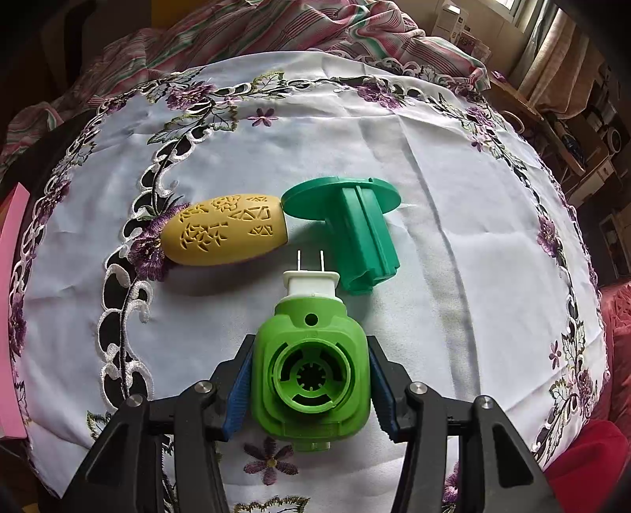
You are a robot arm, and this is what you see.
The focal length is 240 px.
How far from the camera would you say the white embroidered cloth @ (x=454, y=196) is?
A. 0.297m B. 0.177m C. 0.496m

B.

Where along the depth axis is the surface at (x=473, y=145), counting from the camera?
A. 0.221m B. 0.442m

A.

Is distance camera to the surface at (x=133, y=257) smaller than 0.3m?
A. No B. Yes

B.

Between the white embroidered cloth @ (x=454, y=196) and the surface at (x=167, y=334), what's the distance?
A. 0.458m B. 0.238m

B.

Is the surface at (x=243, y=278) less than 0.07m away from where the picture was taken?
A. Yes B. No

B.

What's the camera depth reading for the surface at (x=128, y=386)?
A. 0.230m B. 0.349m C. 0.100m D. 0.152m

C.

Need to know if the surface at (x=113, y=319) is further from the camera than the surface at (x=176, y=185).
A. Yes B. No

B.

